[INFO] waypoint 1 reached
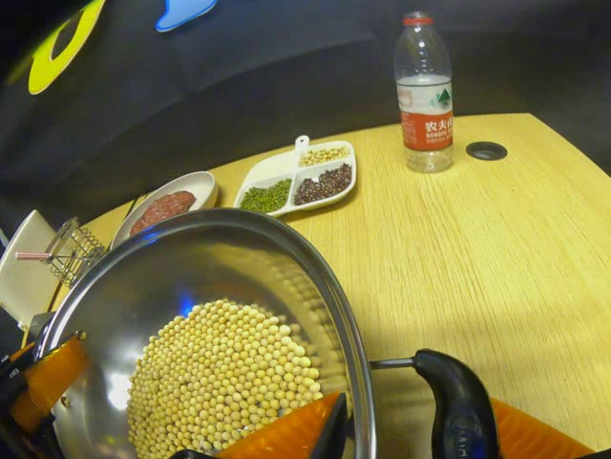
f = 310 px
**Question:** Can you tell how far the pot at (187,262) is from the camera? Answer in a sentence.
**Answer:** Seen from the camera, the pot at (187,262) lies at a depth of 22.7 cm.

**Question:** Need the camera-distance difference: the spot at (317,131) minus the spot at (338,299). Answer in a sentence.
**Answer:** The spot at (317,131) sits deeper in the scene than the spot at (338,299), by 37.7 cm.

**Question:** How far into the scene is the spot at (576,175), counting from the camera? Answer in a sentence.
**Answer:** Relative to the camera, the spot at (576,175) sits at a depth of 25.2 cm.

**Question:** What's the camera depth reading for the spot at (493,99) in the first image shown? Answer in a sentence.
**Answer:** The spot at (493,99) in the first image shown has a depth from the camera of 40.2 cm.

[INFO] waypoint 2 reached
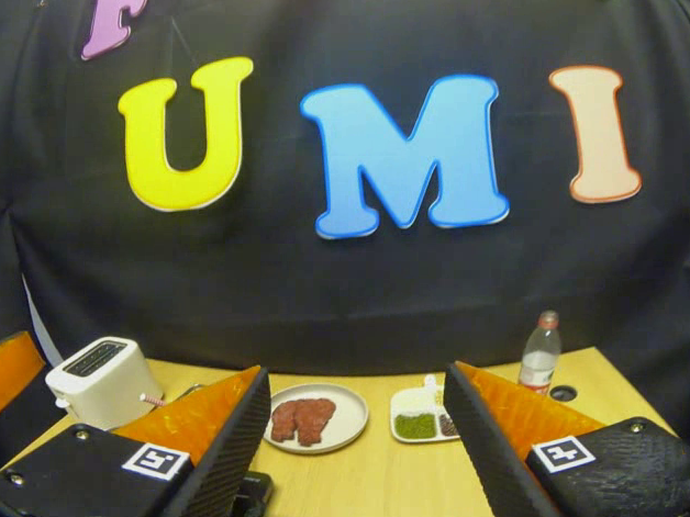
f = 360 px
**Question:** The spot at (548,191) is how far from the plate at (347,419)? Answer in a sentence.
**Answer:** The direct distance between the plate at (347,419) and the spot at (548,191) works out to 59.4 cm.

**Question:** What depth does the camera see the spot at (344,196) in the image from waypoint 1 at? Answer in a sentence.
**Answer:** The distance from the camera to the spot at (344,196) in the image from waypoint 1 is 35.0 cm.

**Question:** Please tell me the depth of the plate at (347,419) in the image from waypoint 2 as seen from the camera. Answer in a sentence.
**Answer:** The depth of the plate at (347,419) in the image from waypoint 2 is 58.1 cm.

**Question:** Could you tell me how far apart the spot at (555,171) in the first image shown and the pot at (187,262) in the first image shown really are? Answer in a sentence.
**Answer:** A straight line from the spot at (555,171) in the first image shown to the pot at (187,262) in the first image shown would be 39.8 cm long.

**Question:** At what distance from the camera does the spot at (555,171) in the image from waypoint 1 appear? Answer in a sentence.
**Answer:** The distance between the lens and the spot at (555,171) in the image from waypoint 1 is 26.8 cm.

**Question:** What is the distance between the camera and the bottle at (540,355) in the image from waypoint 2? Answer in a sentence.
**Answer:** Measured from the camera, the bottle at (540,355) in the image from waypoint 2 is 48.0 cm away.

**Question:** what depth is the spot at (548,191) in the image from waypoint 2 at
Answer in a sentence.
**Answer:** The spot at (548,191) in the image from waypoint 2 is at a depth of 55.4 cm.

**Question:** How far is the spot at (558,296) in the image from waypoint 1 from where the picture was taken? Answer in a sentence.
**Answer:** The distance between the camera and the spot at (558,296) in the image from waypoint 1 comes out to 16.3 cm.

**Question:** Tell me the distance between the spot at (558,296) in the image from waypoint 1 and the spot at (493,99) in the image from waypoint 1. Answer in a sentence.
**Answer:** Going straight from the spot at (558,296) in the image from waypoint 1 to the spot at (493,99) in the image from waypoint 1 covers 40.9 cm.

